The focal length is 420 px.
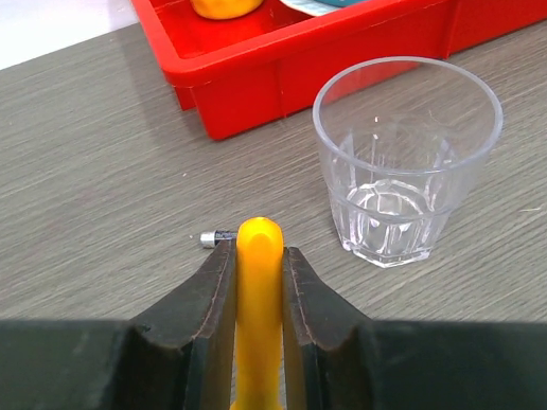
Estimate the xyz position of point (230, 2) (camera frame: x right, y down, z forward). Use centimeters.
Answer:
(-4.3, -20.3, 41.4)

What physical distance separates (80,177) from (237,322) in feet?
0.763

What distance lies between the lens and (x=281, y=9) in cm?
41.4

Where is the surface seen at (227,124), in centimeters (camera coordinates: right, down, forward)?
(-3.4, -6.0, 30.9)

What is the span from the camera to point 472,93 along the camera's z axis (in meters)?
0.200

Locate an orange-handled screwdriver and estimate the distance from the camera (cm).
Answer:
(258, 302), 13.7 cm

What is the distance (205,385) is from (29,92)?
0.435 m

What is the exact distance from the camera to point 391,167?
26.4 centimetres

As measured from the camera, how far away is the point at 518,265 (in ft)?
0.757

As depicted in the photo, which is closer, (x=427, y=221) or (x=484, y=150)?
(x=484, y=150)

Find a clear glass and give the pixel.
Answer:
[408,159]

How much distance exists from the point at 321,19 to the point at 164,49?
0.104m

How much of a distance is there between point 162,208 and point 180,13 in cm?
27.6

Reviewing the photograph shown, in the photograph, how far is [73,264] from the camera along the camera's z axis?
268mm

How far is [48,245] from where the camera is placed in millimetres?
280

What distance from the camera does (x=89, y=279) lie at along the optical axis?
10.20 inches

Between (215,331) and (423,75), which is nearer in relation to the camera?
(215,331)

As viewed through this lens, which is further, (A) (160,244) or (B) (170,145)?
(B) (170,145)

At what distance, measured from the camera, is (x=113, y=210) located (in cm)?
29.3
